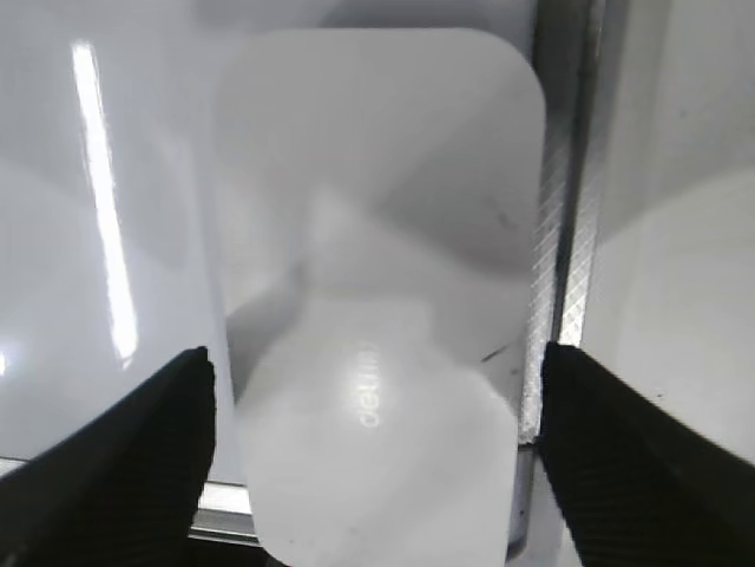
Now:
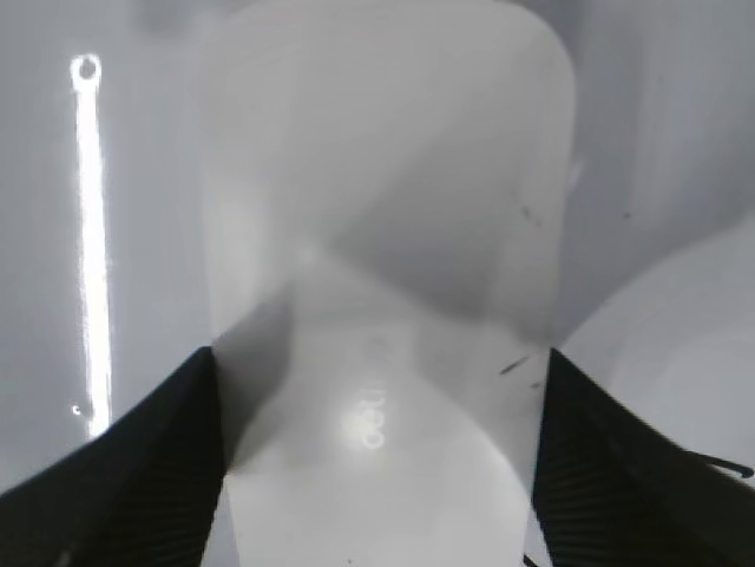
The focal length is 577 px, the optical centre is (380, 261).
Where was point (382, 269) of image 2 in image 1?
out of view
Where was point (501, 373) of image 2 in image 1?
moved
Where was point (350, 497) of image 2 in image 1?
out of view
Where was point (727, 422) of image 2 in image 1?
out of view
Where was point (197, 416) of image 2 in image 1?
on the gripper
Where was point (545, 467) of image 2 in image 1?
on the gripper
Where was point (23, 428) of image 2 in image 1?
out of view
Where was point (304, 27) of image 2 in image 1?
out of view
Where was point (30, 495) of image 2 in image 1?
on the gripper
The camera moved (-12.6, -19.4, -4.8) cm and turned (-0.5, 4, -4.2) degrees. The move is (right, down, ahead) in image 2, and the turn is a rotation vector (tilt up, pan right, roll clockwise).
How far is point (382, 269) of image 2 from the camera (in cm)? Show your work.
Same point in image 1: out of view, so can't triangulate
Depth ≈ 9.3 cm
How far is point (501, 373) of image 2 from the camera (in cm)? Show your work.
Same point in image 1: it moved, so can't triangulate
Depth ≈ 10.2 cm
